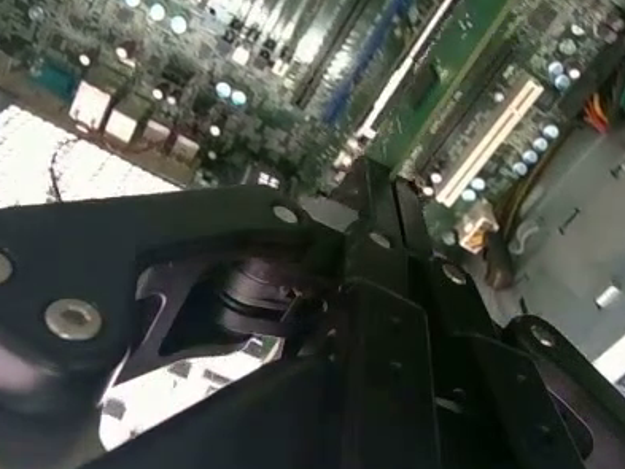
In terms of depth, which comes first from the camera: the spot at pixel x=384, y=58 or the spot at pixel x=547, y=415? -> The spot at pixel x=547, y=415
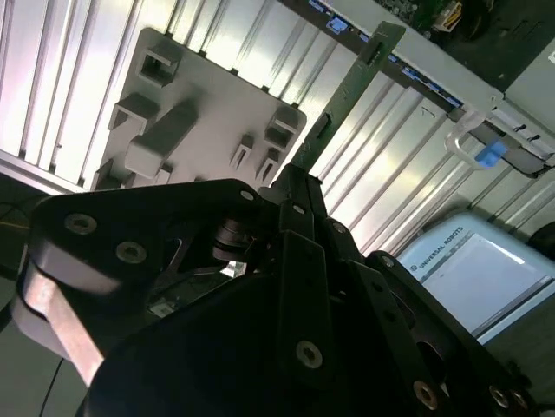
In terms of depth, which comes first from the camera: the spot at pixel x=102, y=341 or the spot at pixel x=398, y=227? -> The spot at pixel x=102, y=341
